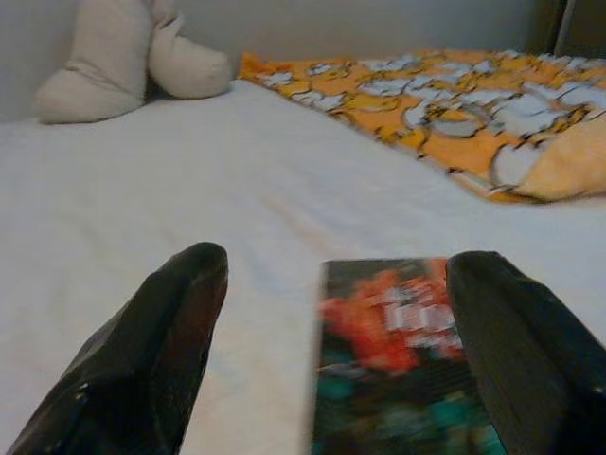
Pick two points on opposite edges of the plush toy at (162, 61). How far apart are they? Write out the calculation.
Actual span: about 35.4 cm
Endpoints: (68, 61), (227, 61)
Apparent span = 227 - 68 = 159 px
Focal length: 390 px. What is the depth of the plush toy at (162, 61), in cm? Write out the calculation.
Depth = focal length * actual span / apparent span = 390 * 35.4 / 159 = 86.8 cm
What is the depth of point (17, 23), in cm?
89.4
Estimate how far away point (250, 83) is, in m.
1.024
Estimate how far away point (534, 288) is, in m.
0.076
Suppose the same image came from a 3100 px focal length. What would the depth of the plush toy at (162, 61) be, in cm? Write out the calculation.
Depth = focal length * actual span / apparent span = 3100 * 35.4 / 159 = 690.2 cm
